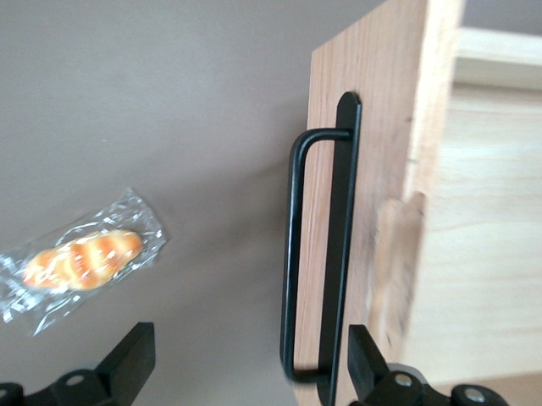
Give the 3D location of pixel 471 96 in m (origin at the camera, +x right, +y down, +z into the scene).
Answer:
(0.135, -0.076, 0.223)

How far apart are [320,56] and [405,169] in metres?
0.126

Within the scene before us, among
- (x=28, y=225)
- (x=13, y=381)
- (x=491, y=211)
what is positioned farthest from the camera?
(x=13, y=381)

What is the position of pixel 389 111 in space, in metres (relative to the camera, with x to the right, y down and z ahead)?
(0.054, -0.045, 0.152)

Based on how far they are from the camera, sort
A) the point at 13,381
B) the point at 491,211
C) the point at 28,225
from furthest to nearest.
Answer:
the point at 13,381 > the point at 28,225 > the point at 491,211

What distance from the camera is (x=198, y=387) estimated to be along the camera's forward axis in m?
0.468

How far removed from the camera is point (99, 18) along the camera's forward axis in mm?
345

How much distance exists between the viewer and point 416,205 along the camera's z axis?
0.472ft

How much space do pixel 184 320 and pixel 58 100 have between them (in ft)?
1.002

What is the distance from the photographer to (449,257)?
261mm

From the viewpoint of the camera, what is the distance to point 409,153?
5.49 inches

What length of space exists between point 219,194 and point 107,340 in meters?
0.239

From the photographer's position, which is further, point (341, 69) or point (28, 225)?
point (28, 225)

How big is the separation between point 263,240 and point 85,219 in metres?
0.219

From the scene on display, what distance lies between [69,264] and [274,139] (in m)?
0.283

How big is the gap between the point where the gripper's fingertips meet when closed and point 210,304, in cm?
30.3

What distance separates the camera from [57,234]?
38.1cm

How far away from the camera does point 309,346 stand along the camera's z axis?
0.237m

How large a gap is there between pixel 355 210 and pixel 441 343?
0.183 meters

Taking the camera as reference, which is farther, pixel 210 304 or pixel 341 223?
pixel 210 304

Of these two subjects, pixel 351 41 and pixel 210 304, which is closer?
pixel 351 41

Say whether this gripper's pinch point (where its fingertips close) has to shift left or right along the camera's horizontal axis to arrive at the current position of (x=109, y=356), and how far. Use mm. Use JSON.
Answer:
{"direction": "left", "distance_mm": 46}

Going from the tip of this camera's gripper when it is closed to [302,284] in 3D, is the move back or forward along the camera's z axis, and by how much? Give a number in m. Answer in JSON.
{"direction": "forward", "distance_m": 0.083}

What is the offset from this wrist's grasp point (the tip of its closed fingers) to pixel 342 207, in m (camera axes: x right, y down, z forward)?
(0.052, -0.052, 0.027)

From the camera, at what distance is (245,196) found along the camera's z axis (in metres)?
0.426

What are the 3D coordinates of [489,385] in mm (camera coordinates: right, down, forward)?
(199, 164, 302)

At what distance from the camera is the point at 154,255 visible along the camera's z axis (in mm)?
410
